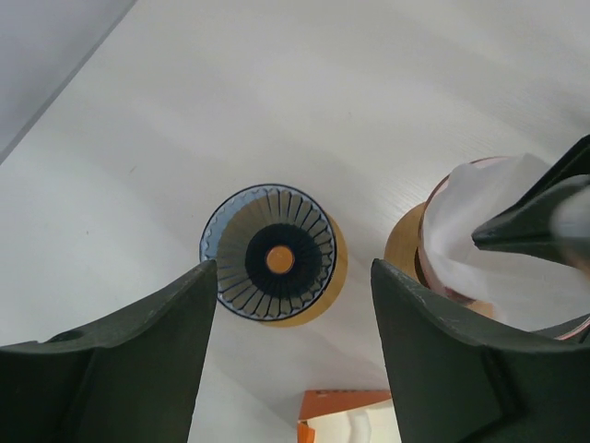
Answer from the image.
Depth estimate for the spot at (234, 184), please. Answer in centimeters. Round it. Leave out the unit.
49
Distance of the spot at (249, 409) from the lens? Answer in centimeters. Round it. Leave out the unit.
44
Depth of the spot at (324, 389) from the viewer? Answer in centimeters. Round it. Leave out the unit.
44
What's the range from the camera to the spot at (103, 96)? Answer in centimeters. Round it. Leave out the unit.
53
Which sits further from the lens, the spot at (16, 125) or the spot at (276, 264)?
spot at (16, 125)
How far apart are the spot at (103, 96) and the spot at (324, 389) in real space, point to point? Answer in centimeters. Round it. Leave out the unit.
51
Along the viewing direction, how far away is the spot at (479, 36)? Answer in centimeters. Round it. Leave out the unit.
50
